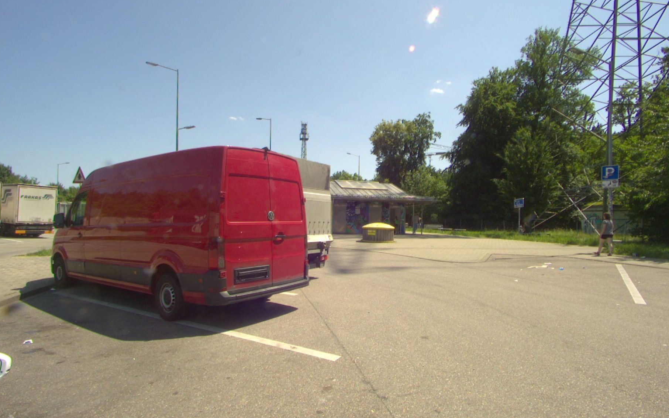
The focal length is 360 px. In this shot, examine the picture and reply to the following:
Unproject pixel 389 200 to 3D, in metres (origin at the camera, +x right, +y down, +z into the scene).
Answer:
(4.30, -0.62, 28.66)

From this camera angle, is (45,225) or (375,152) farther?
(375,152)

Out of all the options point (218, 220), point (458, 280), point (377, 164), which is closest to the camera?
point (218, 220)

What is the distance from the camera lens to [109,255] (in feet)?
21.5

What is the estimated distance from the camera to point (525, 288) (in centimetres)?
793

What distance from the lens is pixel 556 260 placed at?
44.3 feet

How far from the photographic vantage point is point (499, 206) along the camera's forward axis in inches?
1928

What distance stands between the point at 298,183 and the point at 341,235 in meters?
19.5

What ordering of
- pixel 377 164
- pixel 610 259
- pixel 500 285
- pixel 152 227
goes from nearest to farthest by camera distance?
pixel 152 227 → pixel 500 285 → pixel 610 259 → pixel 377 164

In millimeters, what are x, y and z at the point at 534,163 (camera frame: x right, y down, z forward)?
(16694, -3655, 30563)

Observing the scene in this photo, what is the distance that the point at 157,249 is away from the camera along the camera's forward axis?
554 centimetres

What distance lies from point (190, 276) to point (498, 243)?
805 inches

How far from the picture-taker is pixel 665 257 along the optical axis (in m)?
13.4

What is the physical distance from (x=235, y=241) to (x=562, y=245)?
2100 centimetres

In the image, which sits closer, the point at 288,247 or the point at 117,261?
the point at 288,247

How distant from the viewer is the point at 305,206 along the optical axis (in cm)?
629

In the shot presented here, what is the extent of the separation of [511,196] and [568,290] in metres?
27.9

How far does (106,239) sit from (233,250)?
3.28 metres

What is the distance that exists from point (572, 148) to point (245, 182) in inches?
2182

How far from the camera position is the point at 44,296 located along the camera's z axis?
706 centimetres

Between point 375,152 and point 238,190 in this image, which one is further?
point 375,152

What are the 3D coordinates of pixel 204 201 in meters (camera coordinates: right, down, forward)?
(-1.81, -0.09, 5.05)

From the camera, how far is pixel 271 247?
5.48m
